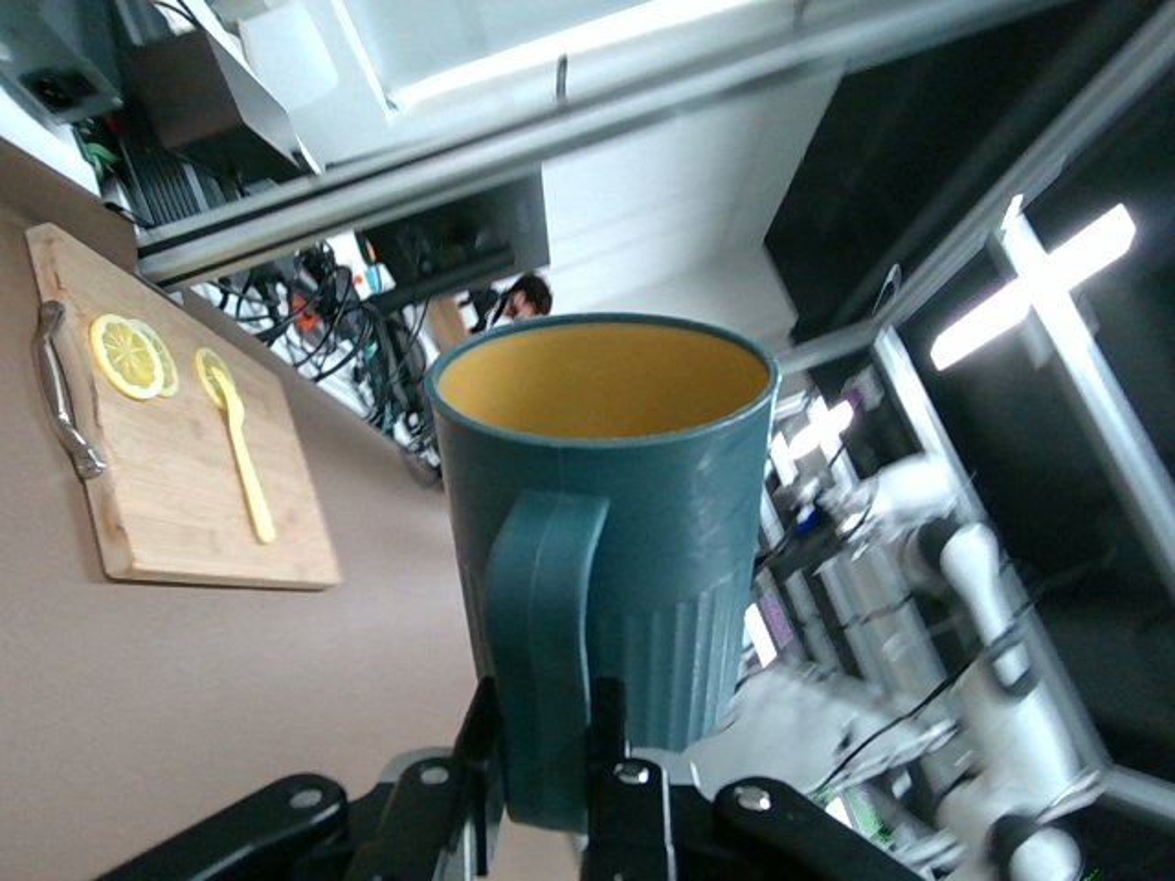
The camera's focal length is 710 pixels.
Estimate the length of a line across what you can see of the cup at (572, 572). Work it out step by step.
Physical size: about 6.2 cm
Endpoints: (462, 591), (756, 541)
Size in the image = sqrt((756 - 462)^2 + (591 - 541)^2) = 298 px
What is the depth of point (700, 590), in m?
0.141
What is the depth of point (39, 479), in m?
0.379
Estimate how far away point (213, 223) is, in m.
0.577
